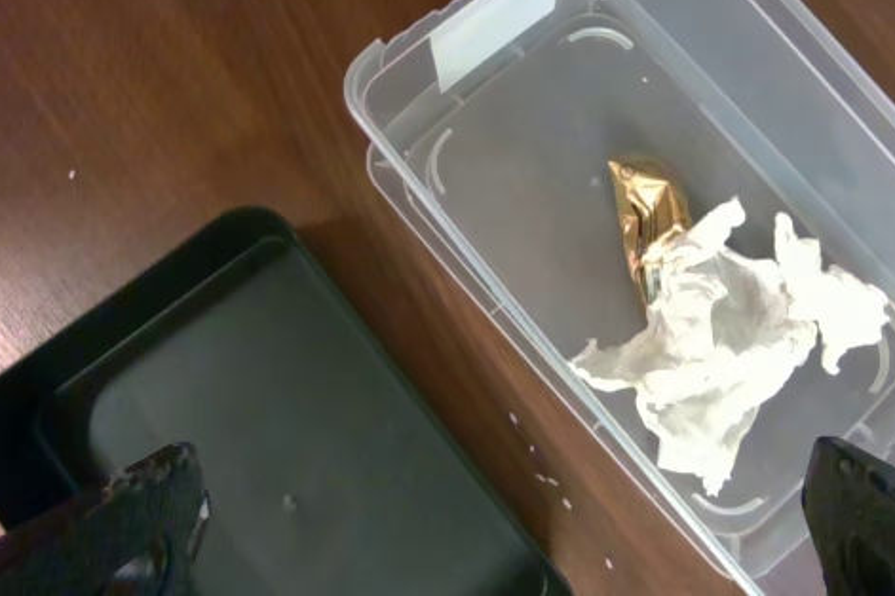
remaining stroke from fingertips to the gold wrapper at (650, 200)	24.2 cm
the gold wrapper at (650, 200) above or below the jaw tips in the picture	above
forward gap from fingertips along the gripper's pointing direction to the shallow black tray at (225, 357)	20.6 cm
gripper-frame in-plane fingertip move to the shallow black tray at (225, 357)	left: 15.6 cm, down: 12.5 cm
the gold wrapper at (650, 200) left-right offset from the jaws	right: 7.5 cm
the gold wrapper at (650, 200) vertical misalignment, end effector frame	down: 4.7 cm
